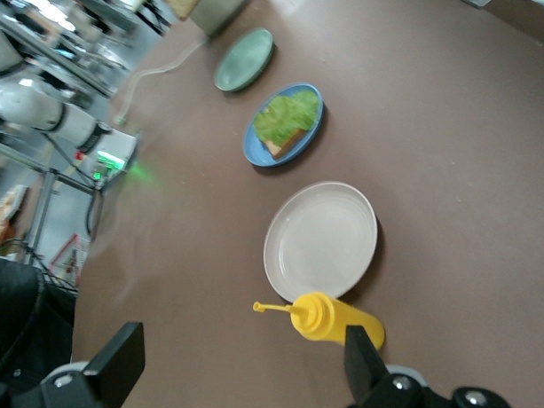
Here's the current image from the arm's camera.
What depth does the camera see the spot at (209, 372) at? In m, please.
I'd say 0.570 m.
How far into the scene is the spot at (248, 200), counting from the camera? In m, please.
I'd say 0.702 m.
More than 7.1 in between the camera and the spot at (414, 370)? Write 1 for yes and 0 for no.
1
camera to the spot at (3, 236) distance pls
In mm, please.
About 1848 mm.
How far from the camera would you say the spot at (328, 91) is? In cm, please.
It's roughly 69.1 cm from the lens.
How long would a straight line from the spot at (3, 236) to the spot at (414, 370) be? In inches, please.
Looks like 86.1 in.
